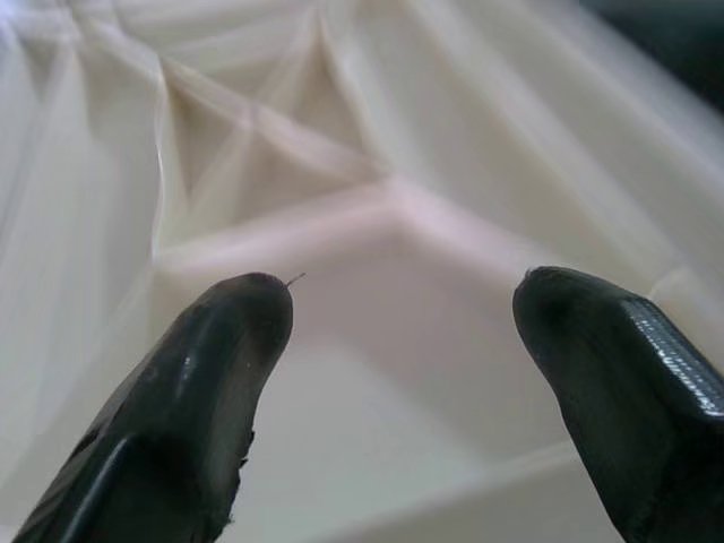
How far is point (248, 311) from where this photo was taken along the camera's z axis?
79 mm

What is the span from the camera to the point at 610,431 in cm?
6.9

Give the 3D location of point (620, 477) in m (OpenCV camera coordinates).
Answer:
(0.037, 0.030, 0.067)

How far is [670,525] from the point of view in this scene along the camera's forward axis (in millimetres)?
59

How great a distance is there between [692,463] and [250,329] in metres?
0.064

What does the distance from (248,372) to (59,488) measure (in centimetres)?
2.8

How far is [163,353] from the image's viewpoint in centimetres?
6.4

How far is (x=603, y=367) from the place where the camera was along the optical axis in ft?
0.228

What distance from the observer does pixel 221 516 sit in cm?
6.7

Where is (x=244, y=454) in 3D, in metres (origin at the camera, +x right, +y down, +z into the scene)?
(-0.020, 0.031, 0.076)

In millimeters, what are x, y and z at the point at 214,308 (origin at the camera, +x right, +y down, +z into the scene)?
(-25, 6, 74)

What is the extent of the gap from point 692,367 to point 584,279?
26 mm

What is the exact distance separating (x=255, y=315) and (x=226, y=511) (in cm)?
3.1

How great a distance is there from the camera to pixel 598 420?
7.2cm

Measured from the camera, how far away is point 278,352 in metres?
0.095

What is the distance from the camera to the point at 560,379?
83 millimetres
